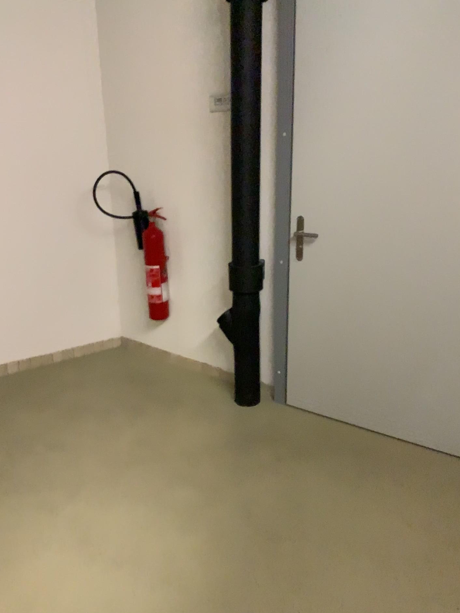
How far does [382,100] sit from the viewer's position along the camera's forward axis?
227 centimetres

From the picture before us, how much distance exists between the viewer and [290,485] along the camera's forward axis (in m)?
2.33

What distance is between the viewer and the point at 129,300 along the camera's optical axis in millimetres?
3794

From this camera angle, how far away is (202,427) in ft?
9.23

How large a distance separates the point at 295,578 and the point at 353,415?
110 centimetres

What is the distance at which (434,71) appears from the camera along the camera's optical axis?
2131 mm

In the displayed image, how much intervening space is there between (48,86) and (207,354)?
196 cm

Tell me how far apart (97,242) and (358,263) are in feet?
6.36

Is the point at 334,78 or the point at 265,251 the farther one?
the point at 265,251

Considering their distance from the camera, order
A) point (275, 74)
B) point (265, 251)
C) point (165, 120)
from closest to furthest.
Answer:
point (275, 74)
point (265, 251)
point (165, 120)

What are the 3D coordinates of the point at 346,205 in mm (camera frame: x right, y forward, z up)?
(558, 2503, 485)

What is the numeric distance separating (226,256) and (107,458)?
1306 millimetres

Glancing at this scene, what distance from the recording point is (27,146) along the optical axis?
3229 millimetres

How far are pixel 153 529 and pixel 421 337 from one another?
146 centimetres

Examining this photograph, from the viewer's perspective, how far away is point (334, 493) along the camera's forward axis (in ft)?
7.47

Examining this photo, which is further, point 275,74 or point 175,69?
point 175,69

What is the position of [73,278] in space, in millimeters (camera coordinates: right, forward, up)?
(-1091, 3631, 194)

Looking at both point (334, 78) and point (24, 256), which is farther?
point (24, 256)

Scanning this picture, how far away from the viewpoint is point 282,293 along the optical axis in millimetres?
2943

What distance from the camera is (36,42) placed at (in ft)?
10.3

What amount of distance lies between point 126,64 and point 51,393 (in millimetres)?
2089

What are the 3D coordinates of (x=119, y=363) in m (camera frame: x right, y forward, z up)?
(-0.76, 3.60, -0.40)

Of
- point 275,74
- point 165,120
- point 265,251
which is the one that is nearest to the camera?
point 275,74
